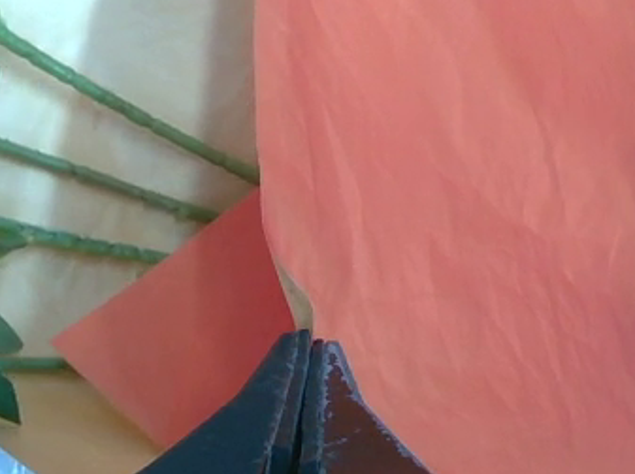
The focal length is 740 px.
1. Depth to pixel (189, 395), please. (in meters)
Looks like 0.21m.
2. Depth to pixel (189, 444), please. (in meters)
Looks like 0.09m.
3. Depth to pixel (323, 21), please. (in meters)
Looks like 0.22m.
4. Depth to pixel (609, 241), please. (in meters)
Looks like 0.27m.
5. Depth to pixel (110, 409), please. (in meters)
Looks like 0.22m.
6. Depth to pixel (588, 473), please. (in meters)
Looks like 0.25m.
